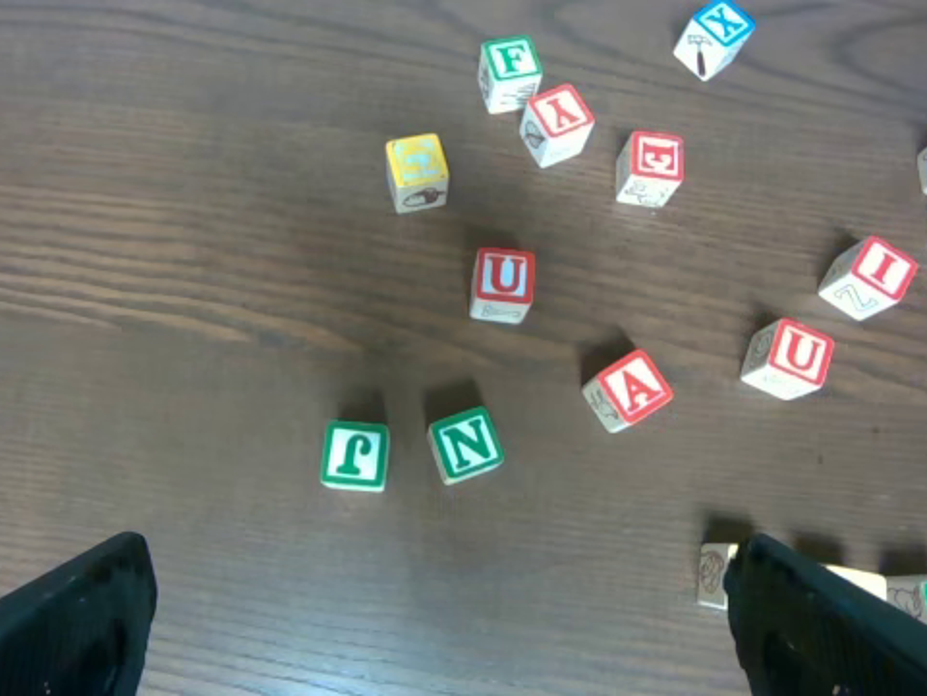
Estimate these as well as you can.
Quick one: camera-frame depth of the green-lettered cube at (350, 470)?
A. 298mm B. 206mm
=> A.
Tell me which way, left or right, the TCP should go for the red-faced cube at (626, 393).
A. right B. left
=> A.
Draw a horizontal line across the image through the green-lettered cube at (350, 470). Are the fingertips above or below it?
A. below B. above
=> A.
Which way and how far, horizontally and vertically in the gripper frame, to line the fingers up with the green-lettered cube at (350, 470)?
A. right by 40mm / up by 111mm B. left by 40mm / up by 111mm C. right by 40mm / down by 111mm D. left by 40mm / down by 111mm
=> D.
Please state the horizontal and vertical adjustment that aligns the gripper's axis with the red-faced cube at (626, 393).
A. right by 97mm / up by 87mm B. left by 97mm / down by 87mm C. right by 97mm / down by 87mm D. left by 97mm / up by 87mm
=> C.
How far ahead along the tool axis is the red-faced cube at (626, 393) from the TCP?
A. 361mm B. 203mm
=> B.
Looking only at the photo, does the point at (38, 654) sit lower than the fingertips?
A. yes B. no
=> A.
